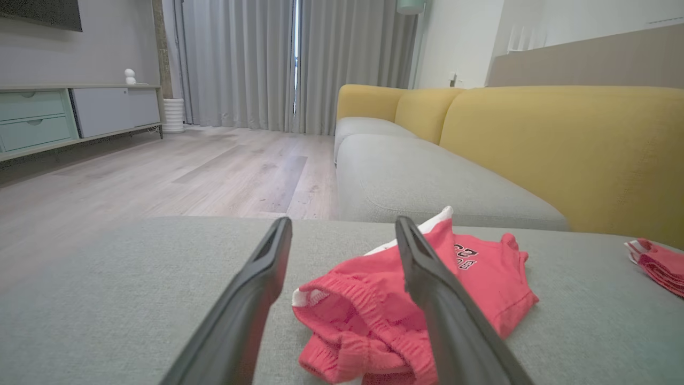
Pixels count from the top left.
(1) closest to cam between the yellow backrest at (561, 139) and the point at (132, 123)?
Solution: The yellow backrest at (561, 139).
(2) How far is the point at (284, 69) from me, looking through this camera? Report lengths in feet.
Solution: About 11 ft.
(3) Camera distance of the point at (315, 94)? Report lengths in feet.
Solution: About 11 ft.
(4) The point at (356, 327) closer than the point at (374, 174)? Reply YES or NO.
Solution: YES.
